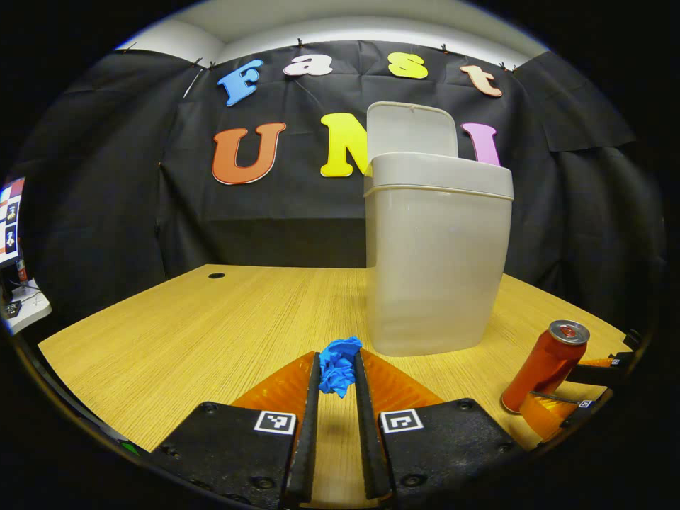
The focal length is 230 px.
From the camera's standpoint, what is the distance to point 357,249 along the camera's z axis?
72.0 cm

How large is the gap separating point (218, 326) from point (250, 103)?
3.000 ft

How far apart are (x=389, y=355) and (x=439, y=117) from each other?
0.468 metres

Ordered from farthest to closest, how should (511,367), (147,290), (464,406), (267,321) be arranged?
(147,290)
(267,321)
(511,367)
(464,406)

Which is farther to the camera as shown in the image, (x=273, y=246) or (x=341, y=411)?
(x=273, y=246)

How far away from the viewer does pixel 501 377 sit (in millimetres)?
181

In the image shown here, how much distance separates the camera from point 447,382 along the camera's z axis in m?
0.197

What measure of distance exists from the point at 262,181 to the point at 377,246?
2.018 ft

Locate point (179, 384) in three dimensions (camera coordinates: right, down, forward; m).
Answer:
(-0.182, 0.165, 0.164)

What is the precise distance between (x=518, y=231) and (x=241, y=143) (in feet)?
3.644

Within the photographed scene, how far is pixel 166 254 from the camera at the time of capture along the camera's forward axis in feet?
2.335

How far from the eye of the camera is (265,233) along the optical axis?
2.370 feet

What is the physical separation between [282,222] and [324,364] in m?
0.642

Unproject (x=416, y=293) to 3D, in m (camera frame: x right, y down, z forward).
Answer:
(0.084, 0.047, 0.234)

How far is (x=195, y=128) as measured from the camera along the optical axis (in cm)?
64.9

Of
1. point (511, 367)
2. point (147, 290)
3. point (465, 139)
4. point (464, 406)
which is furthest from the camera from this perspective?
point (465, 139)

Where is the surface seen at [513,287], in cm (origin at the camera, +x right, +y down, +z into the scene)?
(45.3, 9.4, 45.7)

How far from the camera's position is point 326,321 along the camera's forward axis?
13.95 inches

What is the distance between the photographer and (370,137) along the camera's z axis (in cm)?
36.3

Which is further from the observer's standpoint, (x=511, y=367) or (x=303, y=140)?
(x=303, y=140)

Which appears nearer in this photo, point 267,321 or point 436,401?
point 436,401

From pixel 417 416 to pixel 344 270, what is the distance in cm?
61.1

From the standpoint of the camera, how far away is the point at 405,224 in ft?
0.705
